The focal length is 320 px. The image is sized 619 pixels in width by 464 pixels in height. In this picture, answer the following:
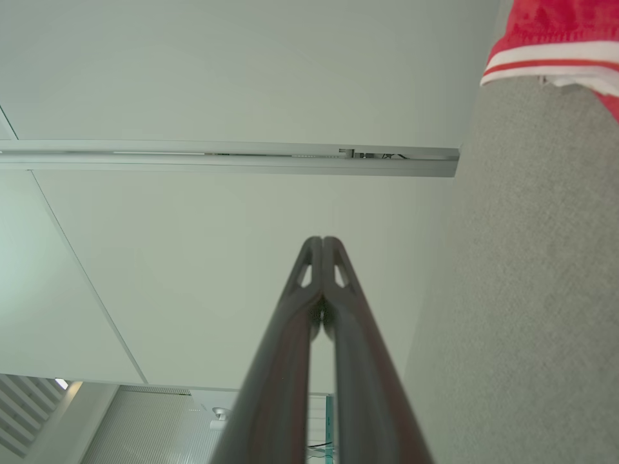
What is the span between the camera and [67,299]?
1.129m

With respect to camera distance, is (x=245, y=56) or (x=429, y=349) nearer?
(x=429, y=349)

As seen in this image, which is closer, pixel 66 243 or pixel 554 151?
pixel 554 151

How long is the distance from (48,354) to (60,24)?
132.3cm

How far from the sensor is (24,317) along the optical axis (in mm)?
1224

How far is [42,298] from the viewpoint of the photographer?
45.08 inches

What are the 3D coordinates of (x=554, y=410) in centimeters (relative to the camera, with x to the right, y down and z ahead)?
(15.4, 11.3, 18.8)

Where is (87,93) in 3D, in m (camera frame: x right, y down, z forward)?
(-0.488, -0.304, 0.707)

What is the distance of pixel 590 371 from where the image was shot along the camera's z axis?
16.1 cm

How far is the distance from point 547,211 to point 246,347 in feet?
3.662

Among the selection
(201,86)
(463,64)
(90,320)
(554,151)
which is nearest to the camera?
(554,151)

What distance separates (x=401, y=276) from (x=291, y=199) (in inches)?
15.01

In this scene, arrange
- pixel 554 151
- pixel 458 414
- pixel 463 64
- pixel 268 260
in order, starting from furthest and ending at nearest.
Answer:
pixel 268 260
pixel 463 64
pixel 458 414
pixel 554 151

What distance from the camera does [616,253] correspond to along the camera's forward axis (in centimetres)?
14.8

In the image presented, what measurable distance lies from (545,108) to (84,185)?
0.976 metres

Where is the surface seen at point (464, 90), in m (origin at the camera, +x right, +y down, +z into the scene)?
(0.307, -0.282, 0.610)

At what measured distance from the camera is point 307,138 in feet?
2.310

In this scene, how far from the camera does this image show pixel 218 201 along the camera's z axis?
0.819 meters

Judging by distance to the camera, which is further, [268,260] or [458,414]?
[268,260]

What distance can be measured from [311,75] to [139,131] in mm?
418

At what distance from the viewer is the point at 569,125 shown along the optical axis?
181mm

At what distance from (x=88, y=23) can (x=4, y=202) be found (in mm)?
619

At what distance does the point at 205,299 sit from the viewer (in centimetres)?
103.9
